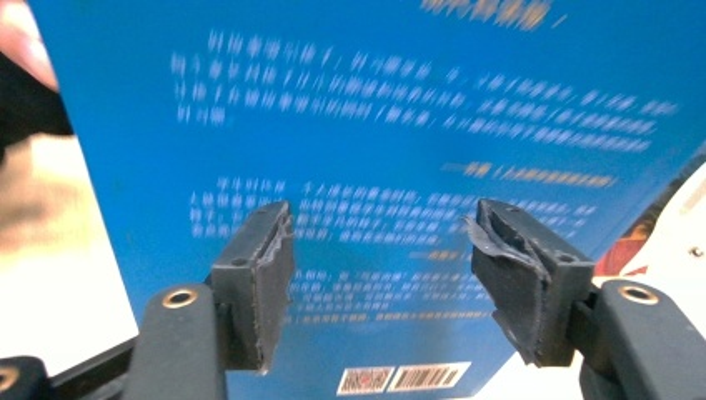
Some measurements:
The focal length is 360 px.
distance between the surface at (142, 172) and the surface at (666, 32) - 15.2 cm.
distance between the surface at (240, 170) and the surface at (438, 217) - 6.8 cm.
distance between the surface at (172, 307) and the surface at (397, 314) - 11.4 cm.
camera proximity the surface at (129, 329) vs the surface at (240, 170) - The surface at (240, 170).
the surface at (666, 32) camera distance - 9.8 cm.
